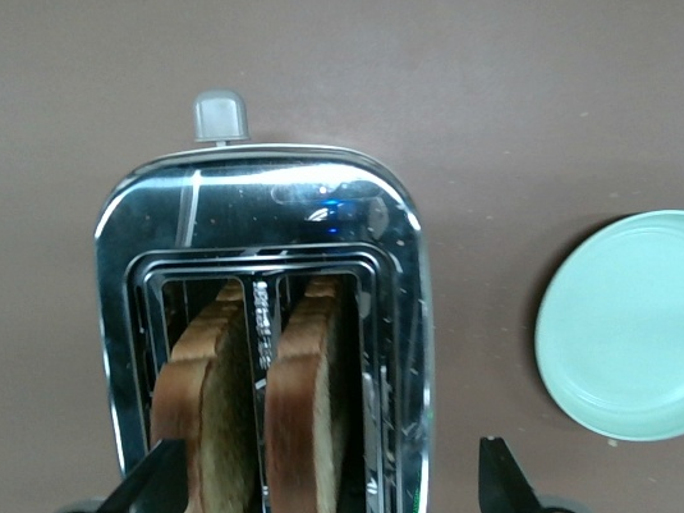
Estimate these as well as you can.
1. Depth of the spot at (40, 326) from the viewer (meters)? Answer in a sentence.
The spot at (40, 326) has a depth from the camera of 0.414 m.
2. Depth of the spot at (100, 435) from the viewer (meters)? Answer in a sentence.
The spot at (100, 435) has a depth from the camera of 0.433 m.
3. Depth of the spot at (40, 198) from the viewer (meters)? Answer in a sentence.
The spot at (40, 198) has a depth from the camera of 0.395 m.
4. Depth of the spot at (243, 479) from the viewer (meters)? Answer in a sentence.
The spot at (243, 479) has a depth from the camera of 0.236 m.
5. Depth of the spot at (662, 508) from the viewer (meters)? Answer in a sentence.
The spot at (662, 508) has a depth from the camera of 0.448 m.
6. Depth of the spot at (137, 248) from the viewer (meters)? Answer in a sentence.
The spot at (137, 248) has a depth from the camera of 0.215 m.
